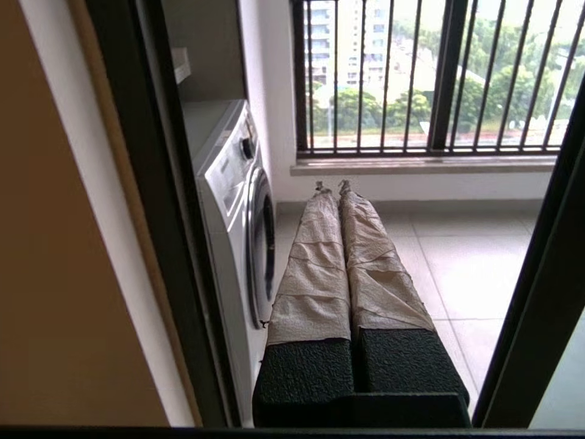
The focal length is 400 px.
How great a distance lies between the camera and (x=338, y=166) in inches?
86.04

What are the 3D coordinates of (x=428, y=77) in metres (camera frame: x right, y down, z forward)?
(0.700, -0.730, 2.012)

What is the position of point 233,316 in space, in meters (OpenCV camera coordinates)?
(-0.146, 0.241, 0.978)

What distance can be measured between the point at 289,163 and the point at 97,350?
1.78 m

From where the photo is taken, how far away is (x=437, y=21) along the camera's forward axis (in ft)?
6.12

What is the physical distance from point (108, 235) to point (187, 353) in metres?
0.28

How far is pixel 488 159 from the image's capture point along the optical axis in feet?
7.05

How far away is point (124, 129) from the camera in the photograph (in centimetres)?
38.1

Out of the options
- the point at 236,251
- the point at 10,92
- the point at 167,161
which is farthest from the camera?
the point at 236,251

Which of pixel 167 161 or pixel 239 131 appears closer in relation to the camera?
pixel 167 161

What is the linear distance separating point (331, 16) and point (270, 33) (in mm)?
321

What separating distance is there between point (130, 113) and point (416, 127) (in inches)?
79.64

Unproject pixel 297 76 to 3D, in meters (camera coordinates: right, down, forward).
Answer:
(0.027, -0.732, 2.034)

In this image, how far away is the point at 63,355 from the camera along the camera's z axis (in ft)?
1.55

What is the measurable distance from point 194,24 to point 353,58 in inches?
40.60

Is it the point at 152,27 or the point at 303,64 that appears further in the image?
the point at 303,64

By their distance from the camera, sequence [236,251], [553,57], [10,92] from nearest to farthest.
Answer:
[10,92], [236,251], [553,57]

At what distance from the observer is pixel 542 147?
2.17 metres

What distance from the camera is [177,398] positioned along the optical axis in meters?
0.58

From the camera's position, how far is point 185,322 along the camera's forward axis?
0.55 m

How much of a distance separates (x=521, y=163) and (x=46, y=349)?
7.553 feet

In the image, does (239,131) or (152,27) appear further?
(239,131)

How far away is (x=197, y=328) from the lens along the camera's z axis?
0.55m
